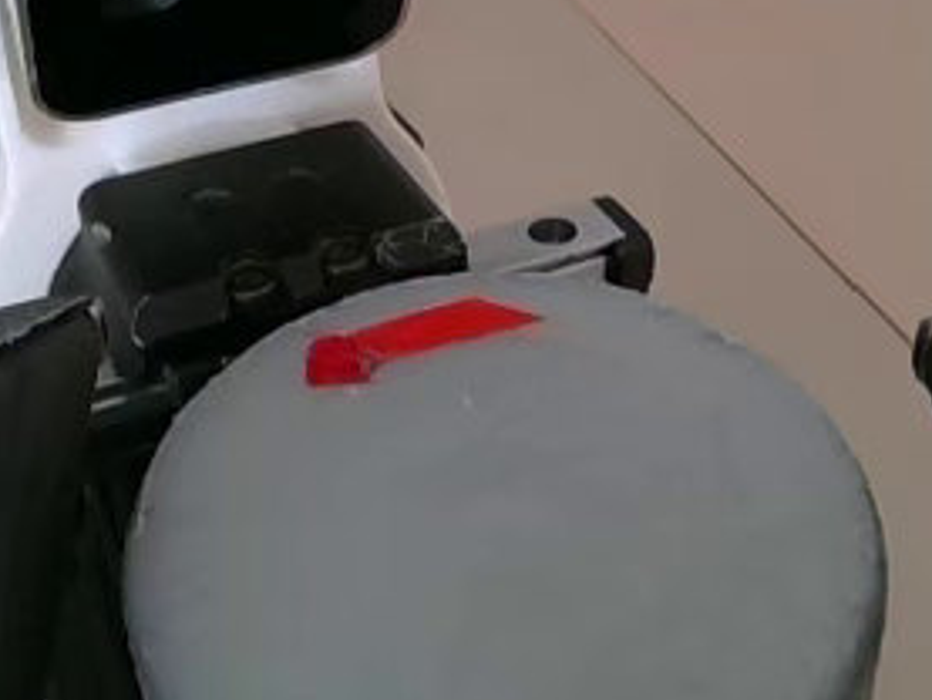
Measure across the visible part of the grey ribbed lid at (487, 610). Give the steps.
Real span ≈ 4.5 cm
Opposite edges: (126, 575), (879, 650)
Span in pixels = √((879 - 126)² + (650 - 575)²) = 757 px
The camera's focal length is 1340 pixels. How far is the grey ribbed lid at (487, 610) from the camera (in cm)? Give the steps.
Depth = focal length × real span / span in pixels = 1340 × 4.5 / 757 = 8.0 cm
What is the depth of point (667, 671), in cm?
7.3
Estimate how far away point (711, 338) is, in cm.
9.9
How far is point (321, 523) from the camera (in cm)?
8.3
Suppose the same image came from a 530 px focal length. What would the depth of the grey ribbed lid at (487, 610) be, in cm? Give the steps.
Depth = focal length × real span / span in pixels = 530 × 4.5 / 757 = 3.2 cm
